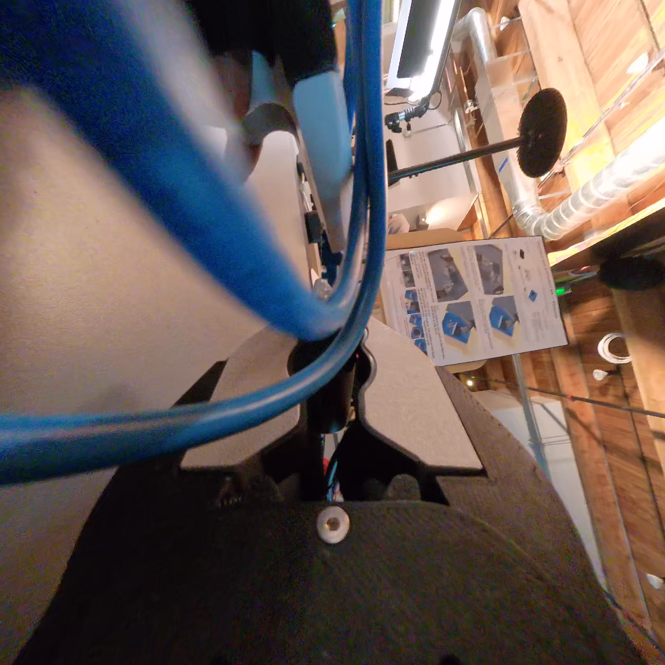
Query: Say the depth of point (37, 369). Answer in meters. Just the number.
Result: 0.1
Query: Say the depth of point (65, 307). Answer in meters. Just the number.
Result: 0.1
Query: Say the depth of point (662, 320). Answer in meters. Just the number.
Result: 2.5
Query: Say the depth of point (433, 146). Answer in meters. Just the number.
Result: 5.0
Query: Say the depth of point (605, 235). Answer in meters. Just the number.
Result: 1.8
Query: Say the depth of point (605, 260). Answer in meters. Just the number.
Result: 2.4
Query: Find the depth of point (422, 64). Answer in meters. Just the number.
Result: 0.7
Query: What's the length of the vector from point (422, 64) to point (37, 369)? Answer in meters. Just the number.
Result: 1.0
